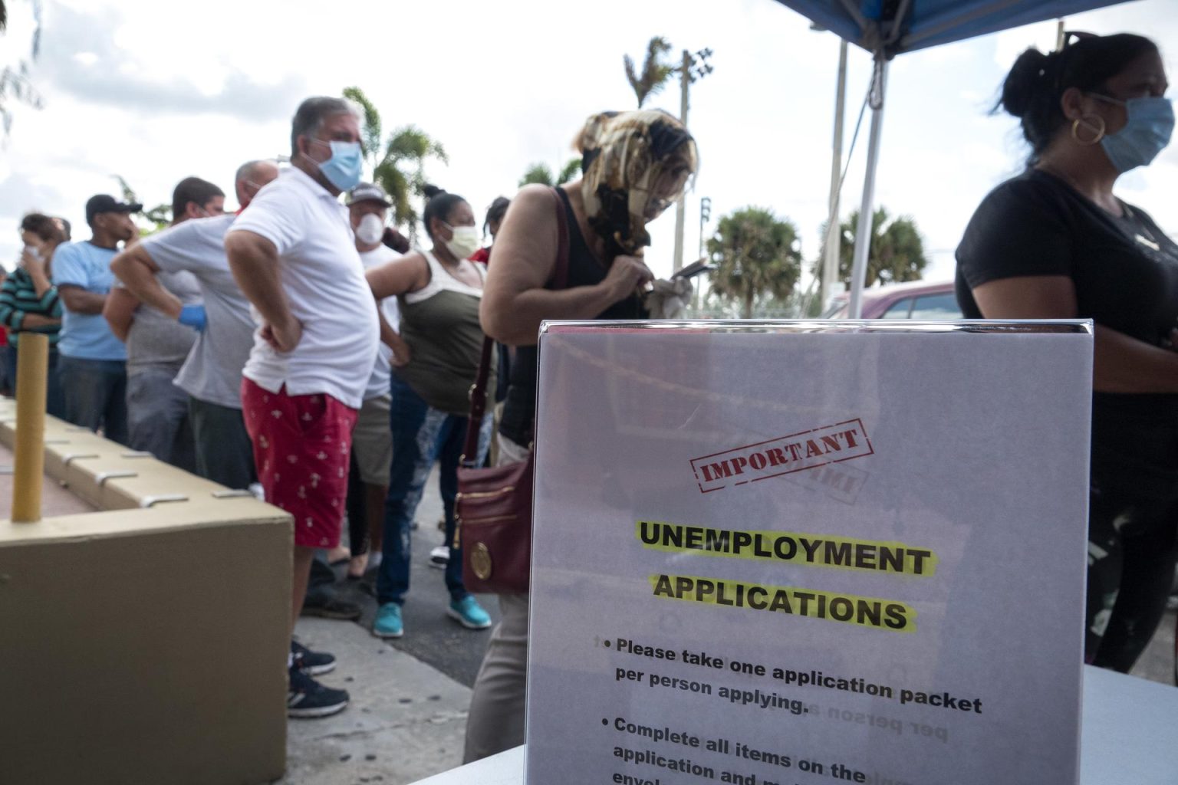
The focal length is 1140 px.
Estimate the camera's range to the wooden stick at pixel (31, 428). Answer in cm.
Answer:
It's about 251.5 cm away.
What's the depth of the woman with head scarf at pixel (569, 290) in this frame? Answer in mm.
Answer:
About 2559 mm from the camera.
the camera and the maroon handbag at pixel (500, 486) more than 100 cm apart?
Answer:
yes
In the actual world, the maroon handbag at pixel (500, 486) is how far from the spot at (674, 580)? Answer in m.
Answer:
Somewhere around 1.136 m.
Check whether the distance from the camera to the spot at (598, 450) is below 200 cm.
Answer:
yes
